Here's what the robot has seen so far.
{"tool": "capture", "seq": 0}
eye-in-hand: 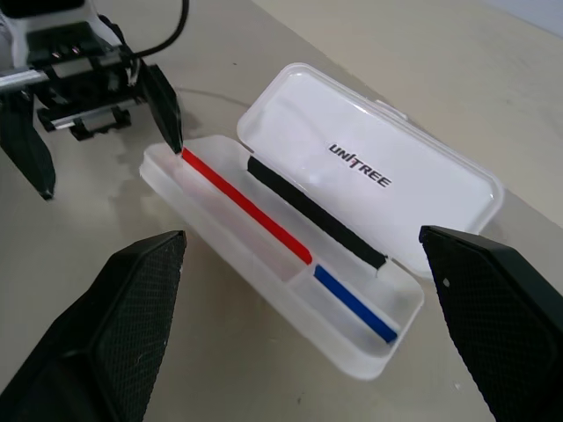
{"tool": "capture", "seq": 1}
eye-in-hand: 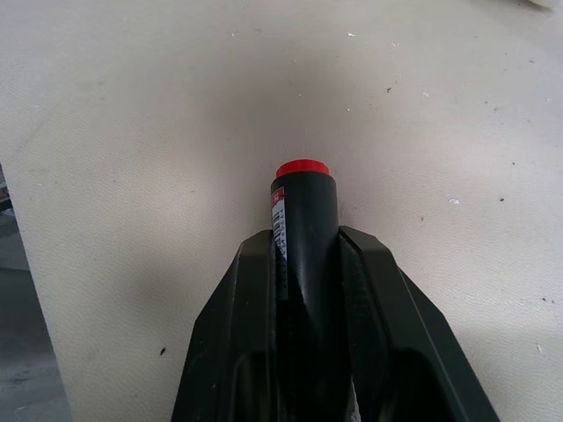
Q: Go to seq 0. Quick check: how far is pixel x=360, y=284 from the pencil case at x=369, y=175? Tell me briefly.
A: Straight line: 7.5 cm.
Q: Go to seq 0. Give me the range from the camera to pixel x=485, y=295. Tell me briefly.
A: 7.1 cm, roughly.
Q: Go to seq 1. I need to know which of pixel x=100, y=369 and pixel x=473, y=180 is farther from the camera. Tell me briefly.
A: Farther: pixel x=473, y=180
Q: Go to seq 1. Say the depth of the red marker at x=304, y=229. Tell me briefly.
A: 8.8 cm.
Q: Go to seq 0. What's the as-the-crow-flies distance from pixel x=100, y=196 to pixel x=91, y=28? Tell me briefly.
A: roughly 11.8 cm
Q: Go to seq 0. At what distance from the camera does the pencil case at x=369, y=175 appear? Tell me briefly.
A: That's 24.1 cm.
